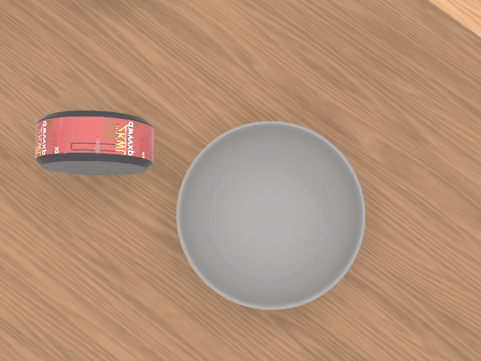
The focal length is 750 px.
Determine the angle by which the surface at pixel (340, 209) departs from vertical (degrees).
47 degrees
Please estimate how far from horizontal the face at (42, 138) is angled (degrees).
50 degrees
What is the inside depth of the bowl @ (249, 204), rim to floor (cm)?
3.6 centimeters
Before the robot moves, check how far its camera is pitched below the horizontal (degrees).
83 degrees
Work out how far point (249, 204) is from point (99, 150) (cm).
13.2 centimeters
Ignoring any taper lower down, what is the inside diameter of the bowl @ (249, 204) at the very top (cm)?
13.4 centimeters
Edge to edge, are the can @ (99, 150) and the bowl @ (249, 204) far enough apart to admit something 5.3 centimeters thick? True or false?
False
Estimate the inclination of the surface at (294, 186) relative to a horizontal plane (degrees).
0 degrees
